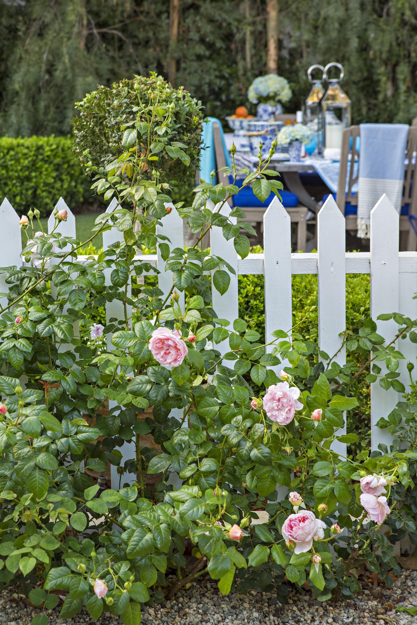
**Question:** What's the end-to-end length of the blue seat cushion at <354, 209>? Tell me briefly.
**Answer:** Roughly 47 centimeters at its longest.

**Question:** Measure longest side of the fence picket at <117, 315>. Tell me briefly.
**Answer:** Somewhere around 93 centimeters.

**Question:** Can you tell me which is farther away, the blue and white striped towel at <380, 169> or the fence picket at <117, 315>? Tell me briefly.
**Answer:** The blue and white striped towel, I'd say.

